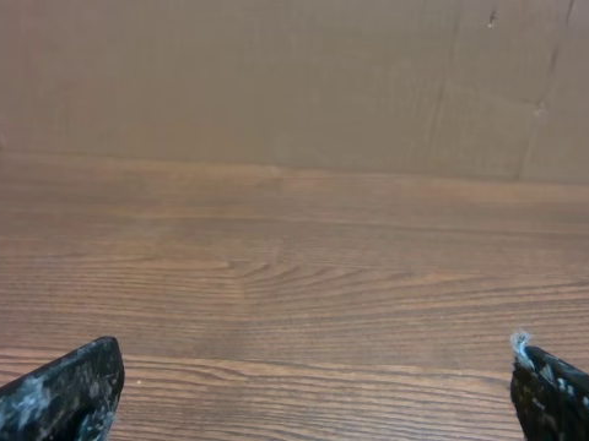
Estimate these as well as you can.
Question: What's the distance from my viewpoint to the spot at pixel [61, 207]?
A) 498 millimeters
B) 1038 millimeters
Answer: A)

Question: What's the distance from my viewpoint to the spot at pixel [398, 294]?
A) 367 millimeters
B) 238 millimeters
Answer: A)

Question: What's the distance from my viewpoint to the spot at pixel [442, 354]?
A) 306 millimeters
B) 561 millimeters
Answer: A)

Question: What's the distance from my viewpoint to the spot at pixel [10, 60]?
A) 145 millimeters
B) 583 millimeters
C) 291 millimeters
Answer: B)

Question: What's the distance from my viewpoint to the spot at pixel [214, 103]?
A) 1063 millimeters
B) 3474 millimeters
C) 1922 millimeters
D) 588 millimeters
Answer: D)

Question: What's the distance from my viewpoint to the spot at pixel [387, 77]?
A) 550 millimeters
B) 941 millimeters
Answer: A)

